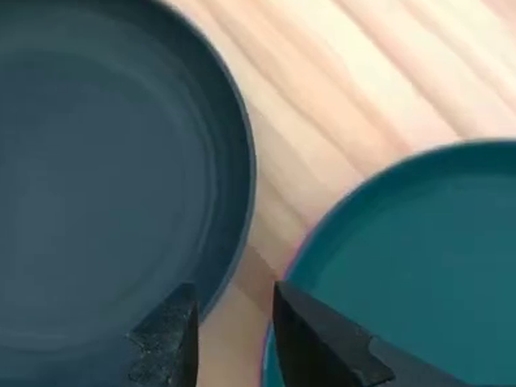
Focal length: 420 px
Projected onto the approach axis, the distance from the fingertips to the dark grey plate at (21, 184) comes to 9.5cm.
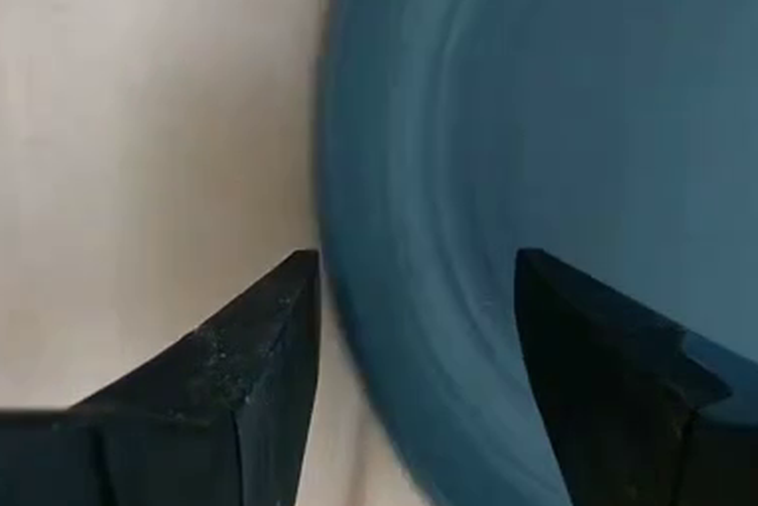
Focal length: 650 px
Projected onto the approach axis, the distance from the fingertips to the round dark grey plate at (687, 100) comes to 3.7cm.
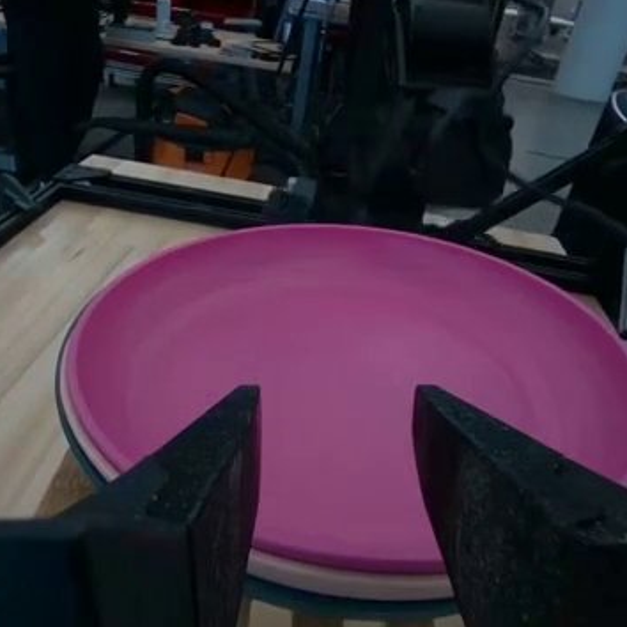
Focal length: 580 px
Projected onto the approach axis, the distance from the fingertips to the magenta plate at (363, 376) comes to 11.5cm.
